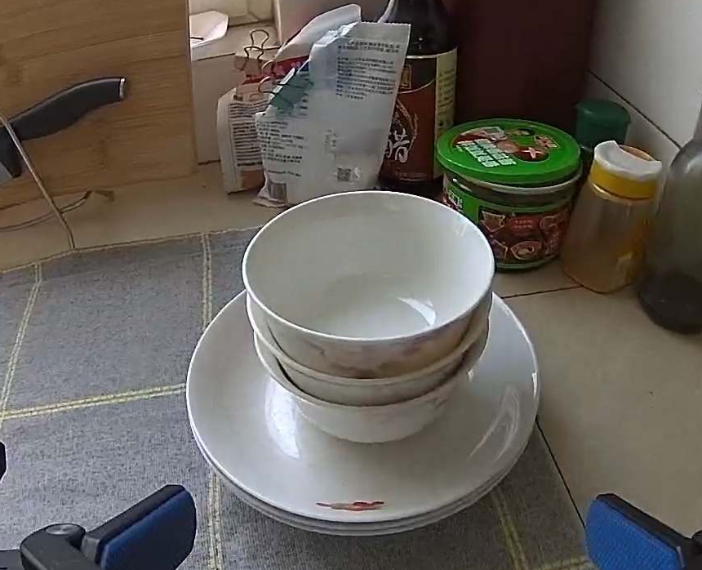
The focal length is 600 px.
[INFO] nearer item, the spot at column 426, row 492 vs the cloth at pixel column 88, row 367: the spot at column 426, row 492
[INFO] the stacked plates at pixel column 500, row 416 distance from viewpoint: 0.290m
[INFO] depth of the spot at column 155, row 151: 0.451m
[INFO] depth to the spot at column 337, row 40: 0.425m
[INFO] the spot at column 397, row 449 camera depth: 0.295m
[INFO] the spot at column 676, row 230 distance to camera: 0.350m
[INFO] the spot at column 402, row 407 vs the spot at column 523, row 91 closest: the spot at column 402, row 407
